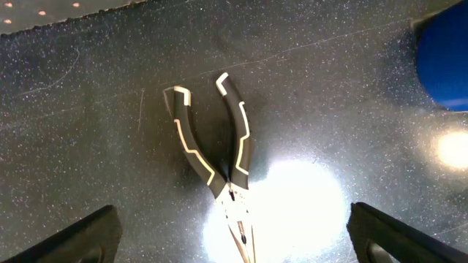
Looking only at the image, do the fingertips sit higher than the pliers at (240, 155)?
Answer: no
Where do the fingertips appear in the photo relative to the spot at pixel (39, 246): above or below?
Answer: above
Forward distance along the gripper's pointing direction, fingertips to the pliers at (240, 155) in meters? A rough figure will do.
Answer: around 0.09 m
